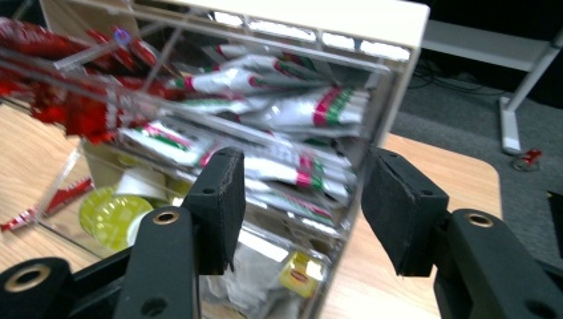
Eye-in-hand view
I'd like the distance from the camera to pixel (133, 61). A rough figure will do.

It's roughly 170 millimeters from the lens.

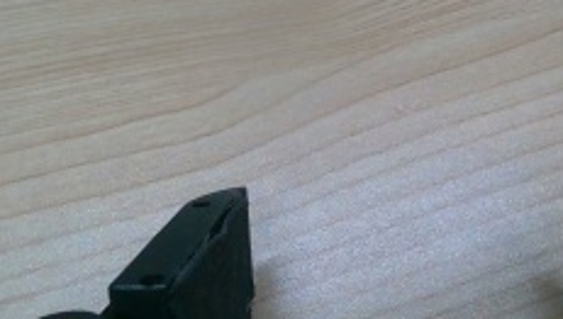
I'd like the distance from the camera to pixel (279, 45). A rough figure will do.

It's roughly 148 millimeters from the lens.

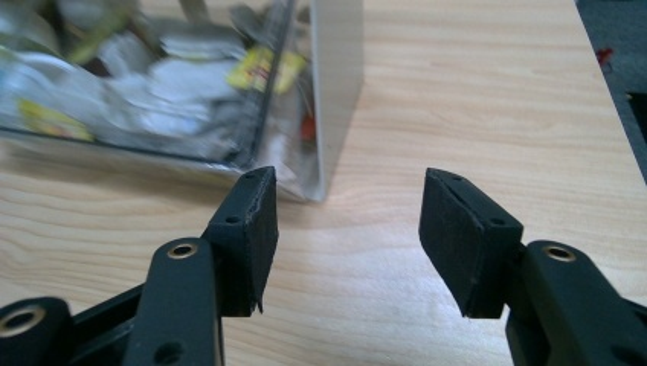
I'd like the distance from the camera to pixel (385, 260). A rough figure will do.

It's roughly 171 millimeters from the lens.

